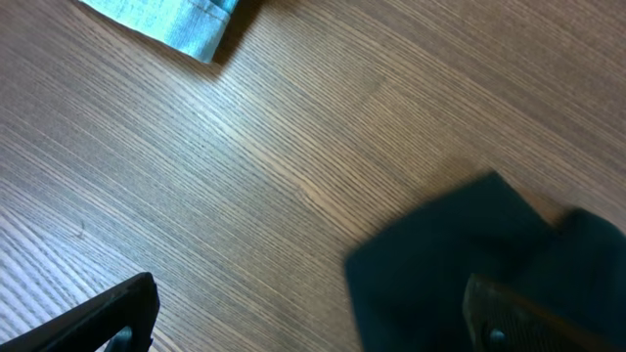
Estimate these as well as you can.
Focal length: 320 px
Q: How big is the sideways gap from the hand to the black garment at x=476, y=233, and which way? Reply in plain English.
A: The sideways correction needed to align the end effector with the black garment is 11.0 cm to the right.
Q: The black garment: how far in front of the fingers, along the direction the hand points? Reply in plain English.
A: Only counting the approach direction, the black garment is forward of the fingertip plane by 10.2 cm.
